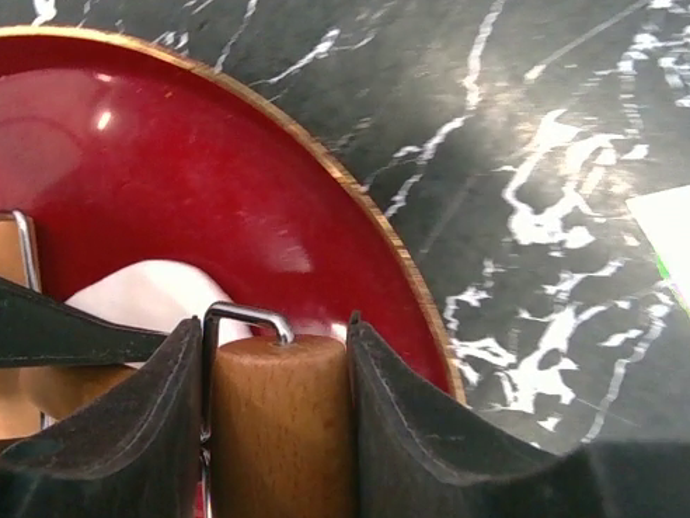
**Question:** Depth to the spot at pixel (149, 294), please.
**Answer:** ~222 millimetres

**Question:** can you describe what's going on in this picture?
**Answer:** a gripper with dark jaws and brown pads is reaching over a round dish with a thin rim. there's a smooth white object in the dish, partly hidden by the gripper. the dish sits on a shiny surface, with the corner of something pale at the right edge.

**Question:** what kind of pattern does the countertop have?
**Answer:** marble-like veins

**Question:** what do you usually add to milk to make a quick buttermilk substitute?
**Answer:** lemon juice or vinegar

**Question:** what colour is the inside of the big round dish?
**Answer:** deep red

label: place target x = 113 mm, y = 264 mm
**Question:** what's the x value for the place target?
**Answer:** 113 mm

